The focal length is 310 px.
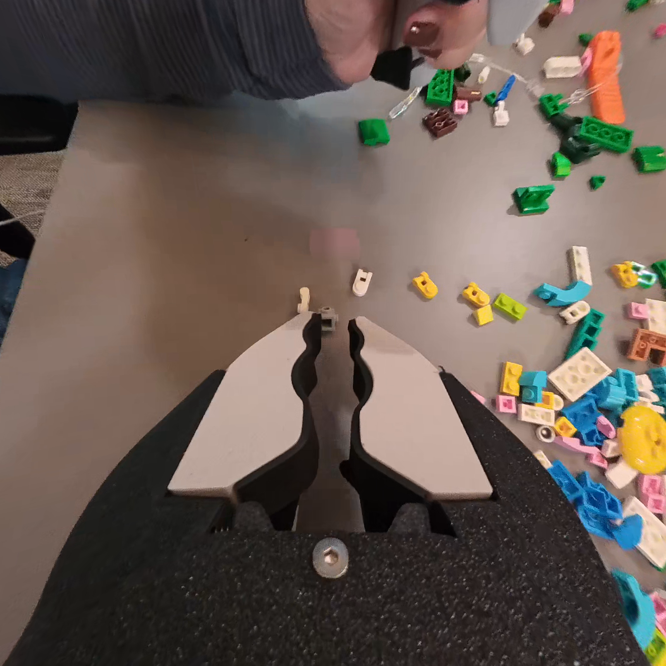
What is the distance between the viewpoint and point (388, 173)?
0.195 meters

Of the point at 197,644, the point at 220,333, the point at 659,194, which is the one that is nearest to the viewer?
the point at 197,644

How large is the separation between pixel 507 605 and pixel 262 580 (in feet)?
0.117

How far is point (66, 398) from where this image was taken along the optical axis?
0.151 meters

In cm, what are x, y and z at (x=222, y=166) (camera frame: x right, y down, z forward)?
(-6.8, -10.1, 19.3)

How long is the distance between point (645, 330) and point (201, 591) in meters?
0.217

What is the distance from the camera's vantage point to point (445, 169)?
19.7cm

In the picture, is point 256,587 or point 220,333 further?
point 220,333

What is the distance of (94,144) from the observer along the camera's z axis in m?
0.194

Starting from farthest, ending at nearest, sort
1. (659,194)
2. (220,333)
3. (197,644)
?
(659,194), (220,333), (197,644)

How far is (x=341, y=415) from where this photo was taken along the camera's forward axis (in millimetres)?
153

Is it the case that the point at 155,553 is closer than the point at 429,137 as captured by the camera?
Yes

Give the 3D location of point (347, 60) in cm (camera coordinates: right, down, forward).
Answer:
(0.6, -12.5, 14.7)

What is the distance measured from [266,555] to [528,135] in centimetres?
26.6

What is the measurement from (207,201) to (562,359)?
21.6cm

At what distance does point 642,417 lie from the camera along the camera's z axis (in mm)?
145

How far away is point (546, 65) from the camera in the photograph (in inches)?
8.60

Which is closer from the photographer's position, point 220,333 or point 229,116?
point 220,333

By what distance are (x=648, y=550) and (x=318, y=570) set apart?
7.01 inches

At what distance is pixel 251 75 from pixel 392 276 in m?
0.124

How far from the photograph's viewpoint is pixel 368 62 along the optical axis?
0.149m

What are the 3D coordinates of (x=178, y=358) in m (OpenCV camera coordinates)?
(-0.079, 0.013, 0.159)

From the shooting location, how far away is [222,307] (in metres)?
0.167
